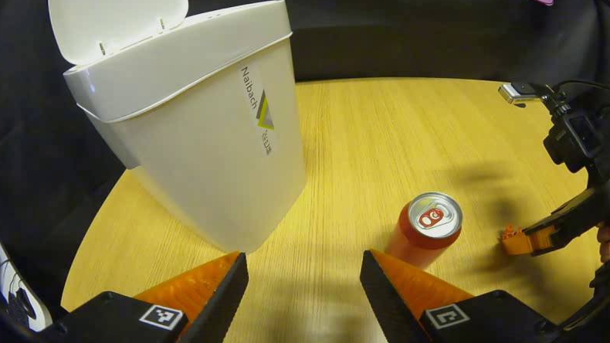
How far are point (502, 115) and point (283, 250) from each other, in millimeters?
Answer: about 548 mm
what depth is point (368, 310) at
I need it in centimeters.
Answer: about 22.6 cm
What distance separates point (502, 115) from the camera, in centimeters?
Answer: about 41.3 cm
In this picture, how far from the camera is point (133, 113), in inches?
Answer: about 4.7 in
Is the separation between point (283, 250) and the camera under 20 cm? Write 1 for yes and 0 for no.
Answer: 0
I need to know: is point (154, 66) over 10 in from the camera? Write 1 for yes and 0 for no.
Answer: 0
